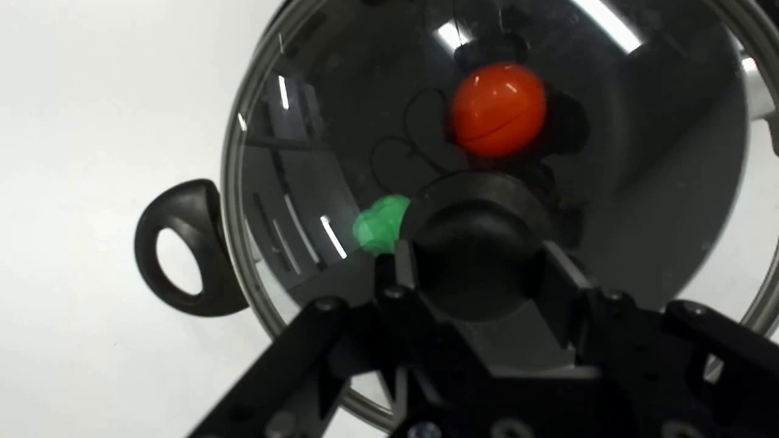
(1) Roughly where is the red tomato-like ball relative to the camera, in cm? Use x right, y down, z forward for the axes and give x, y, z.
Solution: [6.7, -6.9, 27.1]
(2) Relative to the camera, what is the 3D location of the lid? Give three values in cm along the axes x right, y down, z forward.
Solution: [5.0, -8.2, 27.8]
